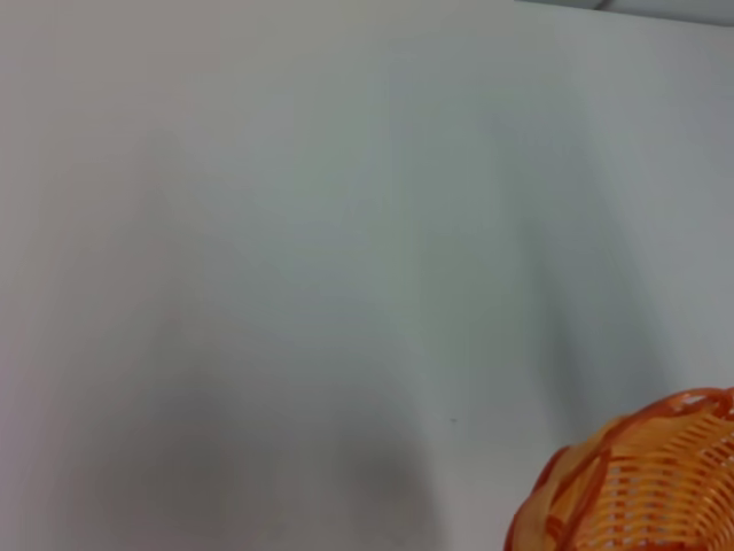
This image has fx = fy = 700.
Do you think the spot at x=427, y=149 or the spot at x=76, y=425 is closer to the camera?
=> the spot at x=76, y=425
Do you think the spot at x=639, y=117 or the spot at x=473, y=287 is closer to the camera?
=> the spot at x=473, y=287
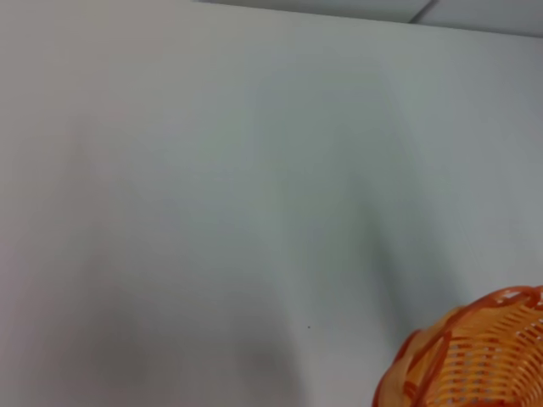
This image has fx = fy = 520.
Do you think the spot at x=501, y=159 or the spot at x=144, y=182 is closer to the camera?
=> the spot at x=144, y=182
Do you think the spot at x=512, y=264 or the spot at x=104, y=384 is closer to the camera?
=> the spot at x=104, y=384
